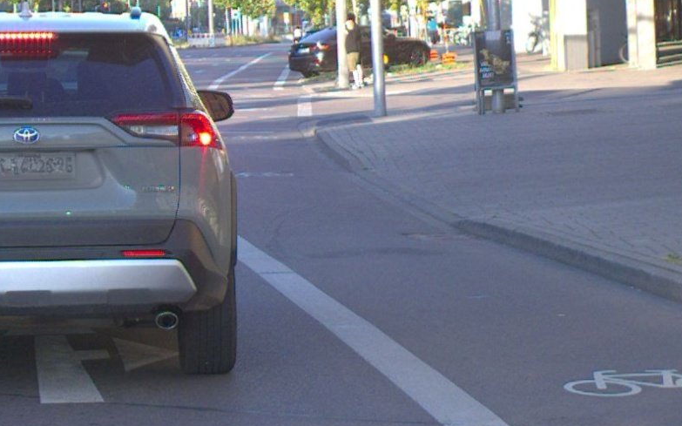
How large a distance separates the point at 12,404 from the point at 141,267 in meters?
0.89

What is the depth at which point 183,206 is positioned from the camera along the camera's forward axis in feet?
40.7

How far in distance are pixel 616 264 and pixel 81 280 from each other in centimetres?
737

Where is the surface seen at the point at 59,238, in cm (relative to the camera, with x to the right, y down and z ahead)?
(-116, 10, 1232)

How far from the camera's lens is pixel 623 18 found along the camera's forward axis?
2958 inches

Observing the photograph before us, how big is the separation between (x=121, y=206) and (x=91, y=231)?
6.4 inches

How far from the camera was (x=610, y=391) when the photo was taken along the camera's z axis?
12.8 metres

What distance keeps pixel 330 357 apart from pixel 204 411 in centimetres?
200

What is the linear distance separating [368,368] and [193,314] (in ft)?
5.56

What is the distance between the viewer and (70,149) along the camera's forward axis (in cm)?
1236

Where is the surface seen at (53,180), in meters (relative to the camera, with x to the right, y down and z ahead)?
(-1.19, -0.13, 12.33)

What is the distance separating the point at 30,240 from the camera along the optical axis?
1230 cm

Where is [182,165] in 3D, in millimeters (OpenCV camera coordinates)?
(-658, -193, 12395)

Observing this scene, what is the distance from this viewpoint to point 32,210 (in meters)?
12.3

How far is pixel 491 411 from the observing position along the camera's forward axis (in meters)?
12.3

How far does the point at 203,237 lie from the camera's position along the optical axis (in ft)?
40.8

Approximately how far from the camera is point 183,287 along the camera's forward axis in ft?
40.5

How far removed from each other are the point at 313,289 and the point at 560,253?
3065 millimetres
